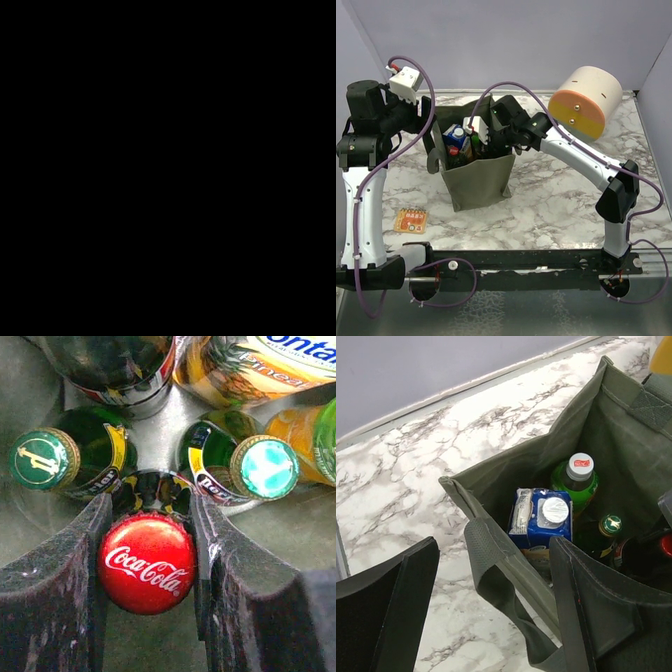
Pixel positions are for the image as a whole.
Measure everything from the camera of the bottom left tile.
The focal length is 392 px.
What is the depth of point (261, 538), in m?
0.262
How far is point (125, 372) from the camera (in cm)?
16.9
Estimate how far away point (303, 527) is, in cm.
24.9
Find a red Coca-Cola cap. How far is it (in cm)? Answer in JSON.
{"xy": [147, 562], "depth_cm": 10.2}
